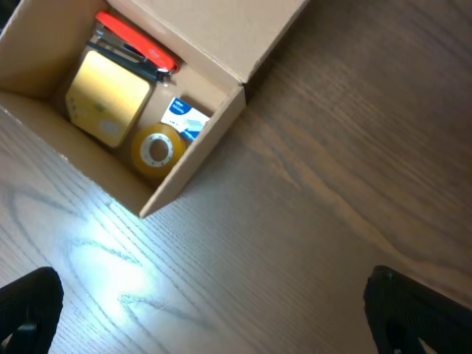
Suppose a coordinate system puts the flap lid near (234, 29) at a lower x than the tape roll near (162, 134). Toward which image side, right or left, does x increase?
Left.
Reading across the image the way English is read, which one comes earlier, the tape roll near (162, 134) or the flap lid near (234, 29)?
The tape roll.
